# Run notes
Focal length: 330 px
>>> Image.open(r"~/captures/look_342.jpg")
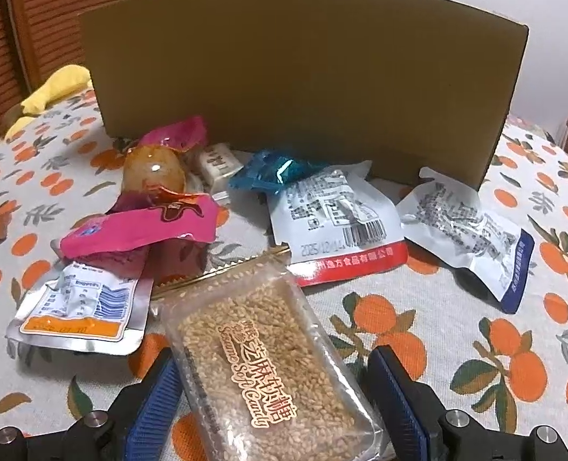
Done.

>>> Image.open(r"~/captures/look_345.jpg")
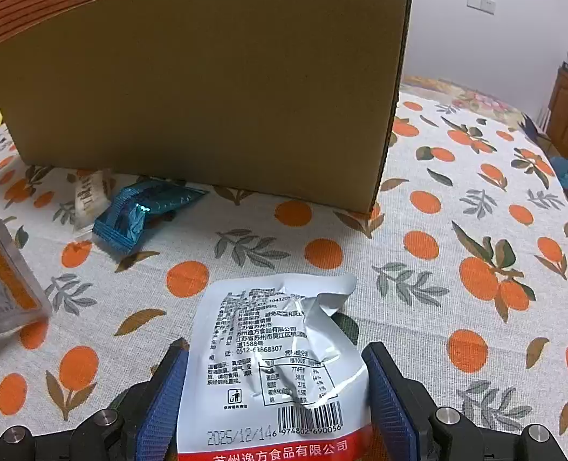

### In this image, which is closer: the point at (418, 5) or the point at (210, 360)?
the point at (210, 360)

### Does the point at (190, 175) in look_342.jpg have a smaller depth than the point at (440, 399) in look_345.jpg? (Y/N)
N

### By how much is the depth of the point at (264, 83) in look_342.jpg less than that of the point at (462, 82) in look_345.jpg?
151 cm

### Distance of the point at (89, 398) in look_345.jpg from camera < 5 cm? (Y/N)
N

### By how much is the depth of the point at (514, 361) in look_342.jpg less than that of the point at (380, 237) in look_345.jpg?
5 cm

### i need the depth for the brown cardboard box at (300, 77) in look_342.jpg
18 cm

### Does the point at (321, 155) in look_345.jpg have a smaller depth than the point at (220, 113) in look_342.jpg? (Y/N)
Y

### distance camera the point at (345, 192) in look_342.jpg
16 cm

